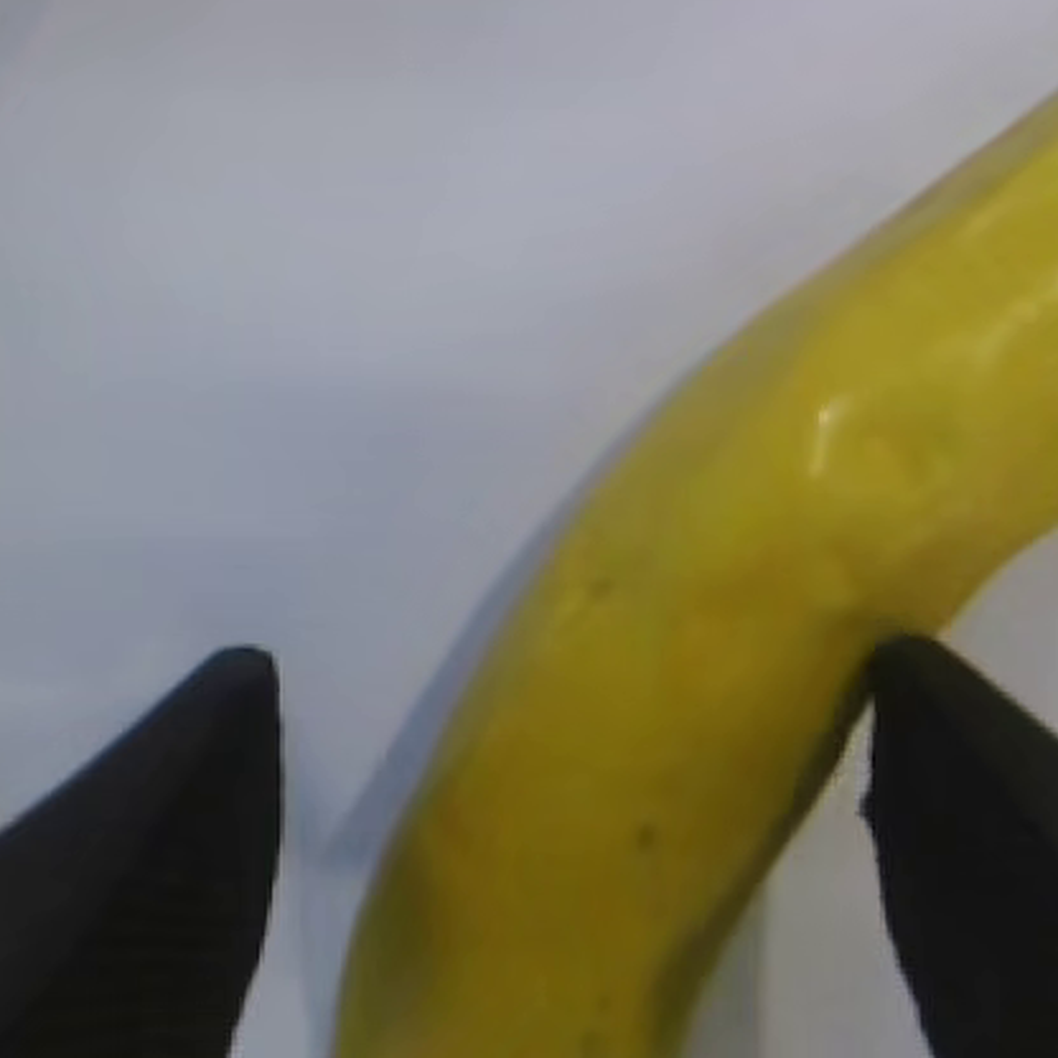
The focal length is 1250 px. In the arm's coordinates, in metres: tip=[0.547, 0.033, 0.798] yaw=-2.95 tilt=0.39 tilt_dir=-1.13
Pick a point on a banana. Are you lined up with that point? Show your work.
Banana: at (998, 357)
Where the gripper would land: (575, 735)
Error right in the image ~ 0.037 m
Error up in the image ~ 0.036 m
Image right, in the arm's axes = (cos(yaw), sin(yaw)) = (cos(-2.95), sin(-2.95)) = (-0.982, -0.190)
Image up, in the arm's axes = (-sin(yaw), cos(yaw)) = (0.190, -0.982)
Move = error right * image right + error up * image up = 0.037 * (-0.982, -0.190) + 0.036 * (0.190, -0.982) = (-0.029, -0.042) m
Goal = tip + move = (0.547, 0.033) + (-0.029, -0.042) = (0.518, -0.009) m
Distance to move = sqrt((-0.029)**2 + (-0.042)**2) = 0.051 m
Lined up (within 0.02 m)? 0.051 >= 0.02, so no
